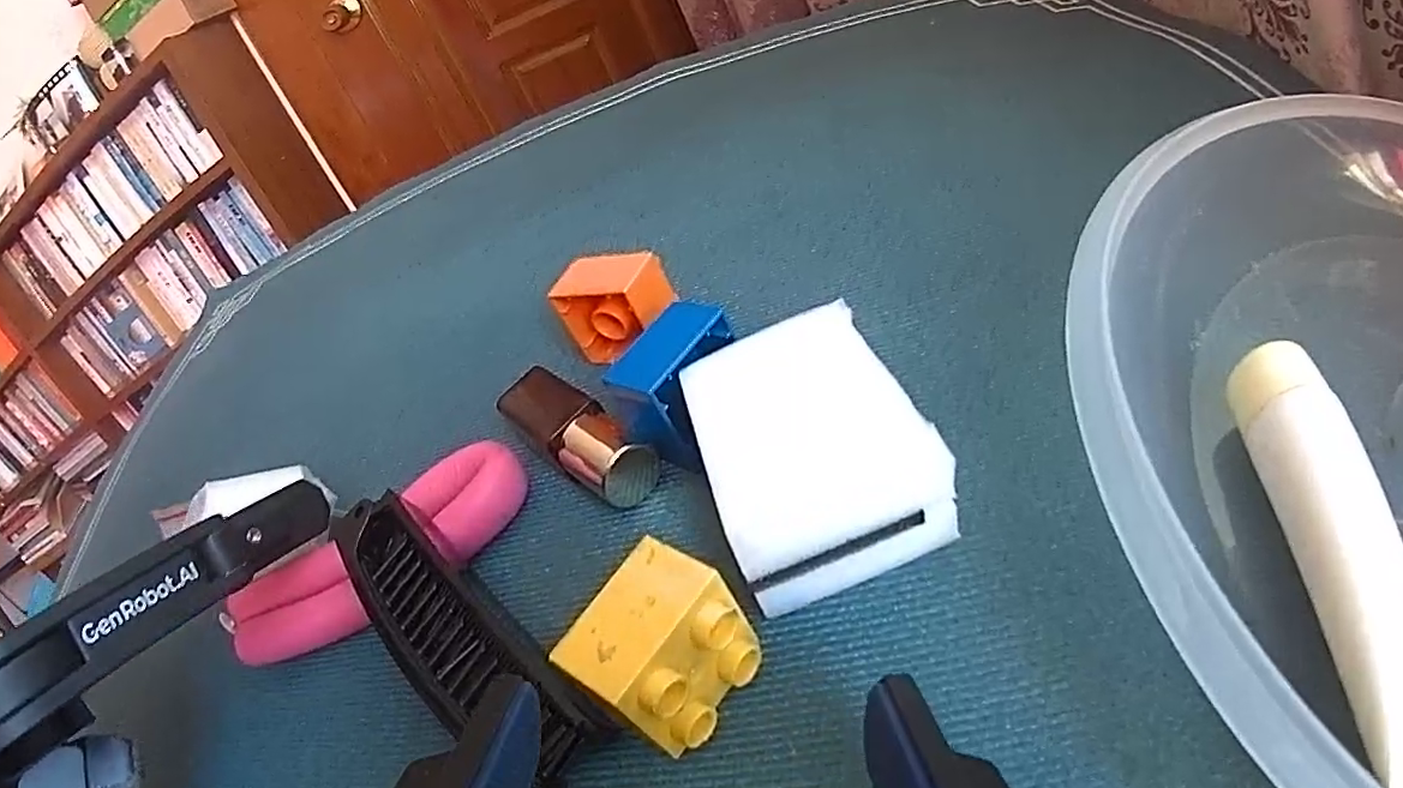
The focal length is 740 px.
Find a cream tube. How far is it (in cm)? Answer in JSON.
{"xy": [1327, 548], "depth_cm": 9.3}
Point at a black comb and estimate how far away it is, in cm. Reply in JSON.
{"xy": [457, 632], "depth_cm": 16.4}
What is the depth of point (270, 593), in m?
0.206
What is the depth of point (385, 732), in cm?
17.8
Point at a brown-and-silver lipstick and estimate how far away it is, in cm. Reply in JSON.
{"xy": [577, 434], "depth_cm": 19.5}
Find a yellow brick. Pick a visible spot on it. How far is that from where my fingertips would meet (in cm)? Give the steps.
Where the fingertips would meet: at (709, 707), depth ≈ 12.9 cm
Yellow brick: at (661, 656), depth ≈ 13.0 cm
Forward = object depth - fingertip depth = 13.0 - 12.9 = 0.1 cm
Right of the fingertips ≈ -0.9 cm
Down from the fingertips ≈ -0.9 cm
Distance = sqrt(forward^2 + right^2 + down^2) = sqrt(0.1^2 + (-0.9)^2 + (-0.9)^2) = 1.3 cm
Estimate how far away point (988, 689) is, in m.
0.131
